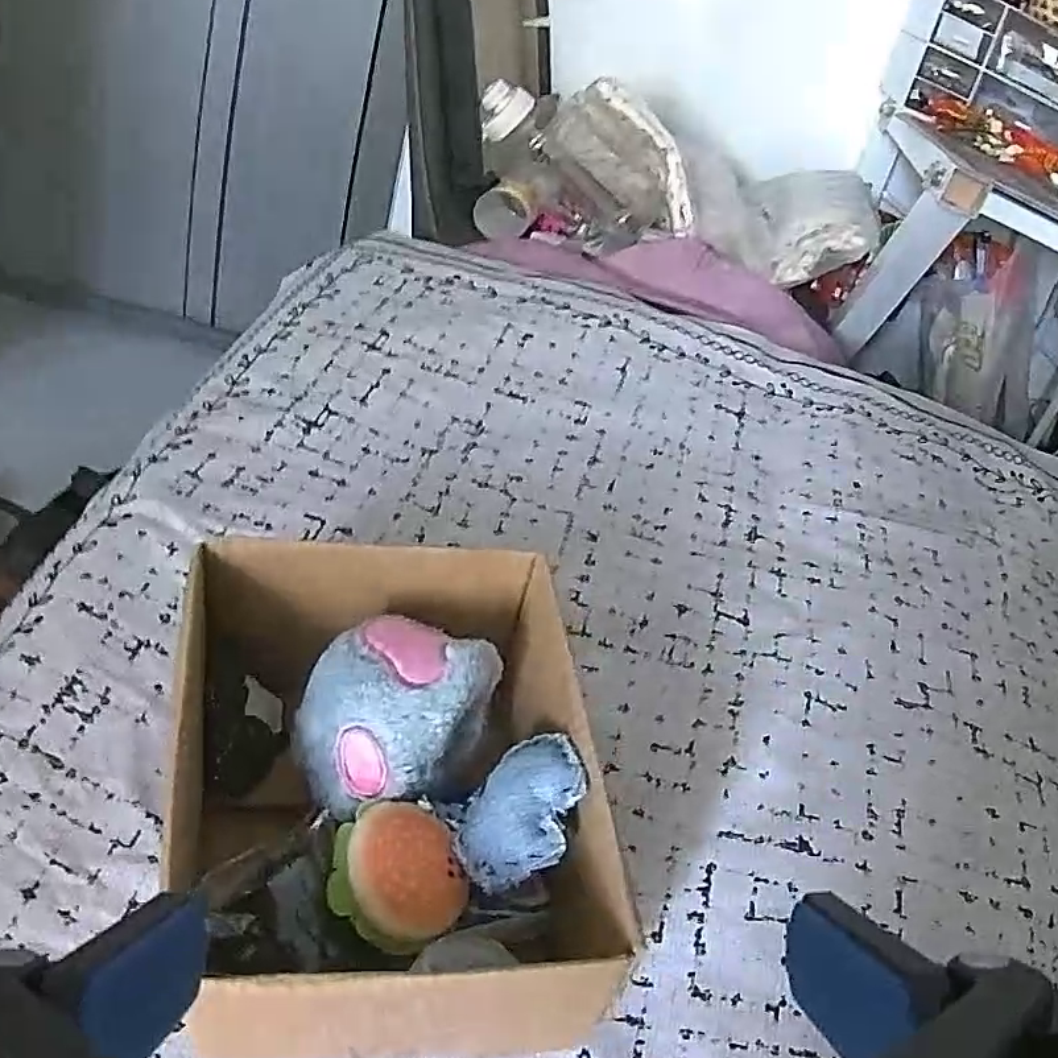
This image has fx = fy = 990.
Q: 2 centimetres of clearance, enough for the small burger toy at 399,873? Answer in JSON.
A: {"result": false}
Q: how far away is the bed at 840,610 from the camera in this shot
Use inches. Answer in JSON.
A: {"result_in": 23.7}
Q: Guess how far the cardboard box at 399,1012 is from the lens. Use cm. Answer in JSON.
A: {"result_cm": 30.9}
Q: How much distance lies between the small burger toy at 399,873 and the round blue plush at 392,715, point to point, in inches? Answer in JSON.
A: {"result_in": 2.5}
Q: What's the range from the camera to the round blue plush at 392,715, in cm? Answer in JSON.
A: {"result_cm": 38.4}
